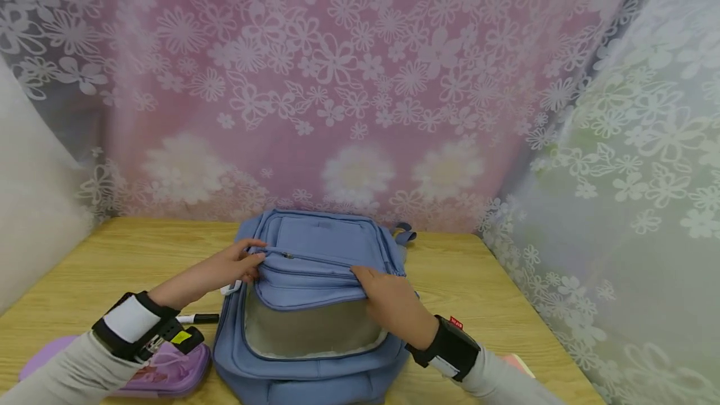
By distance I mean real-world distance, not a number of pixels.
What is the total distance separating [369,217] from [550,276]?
43.3 cm

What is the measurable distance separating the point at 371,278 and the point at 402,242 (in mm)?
348

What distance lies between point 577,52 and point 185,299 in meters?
0.774

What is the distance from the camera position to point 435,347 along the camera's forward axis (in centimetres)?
32.4

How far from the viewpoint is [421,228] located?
0.812 metres

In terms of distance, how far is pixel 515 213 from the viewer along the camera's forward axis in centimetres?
68.9

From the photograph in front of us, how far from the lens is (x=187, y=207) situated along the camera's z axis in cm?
66.7

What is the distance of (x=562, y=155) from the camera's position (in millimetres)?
561

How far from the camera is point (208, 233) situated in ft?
2.185

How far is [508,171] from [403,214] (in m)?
0.297

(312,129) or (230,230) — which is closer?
(312,129)

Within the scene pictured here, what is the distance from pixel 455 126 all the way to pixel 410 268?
0.389 metres

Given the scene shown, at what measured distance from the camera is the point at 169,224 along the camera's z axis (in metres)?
0.669

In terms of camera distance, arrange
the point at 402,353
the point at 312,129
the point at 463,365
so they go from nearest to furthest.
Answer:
1. the point at 463,365
2. the point at 402,353
3. the point at 312,129

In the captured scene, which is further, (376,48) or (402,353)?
(376,48)

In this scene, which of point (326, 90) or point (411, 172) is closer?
point (326, 90)

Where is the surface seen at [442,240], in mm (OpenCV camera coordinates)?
(262, 125, 810)

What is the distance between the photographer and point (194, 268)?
1.133ft

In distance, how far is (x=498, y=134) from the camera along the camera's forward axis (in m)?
0.623

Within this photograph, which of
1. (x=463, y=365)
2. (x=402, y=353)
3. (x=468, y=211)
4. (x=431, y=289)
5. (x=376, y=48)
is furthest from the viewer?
(x=468, y=211)

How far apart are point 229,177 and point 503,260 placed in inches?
29.01

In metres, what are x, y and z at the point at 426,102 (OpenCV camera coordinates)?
(0.146, -0.225, 0.551)

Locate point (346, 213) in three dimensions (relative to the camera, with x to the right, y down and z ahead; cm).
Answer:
(-2.3, 3.1, 74.3)
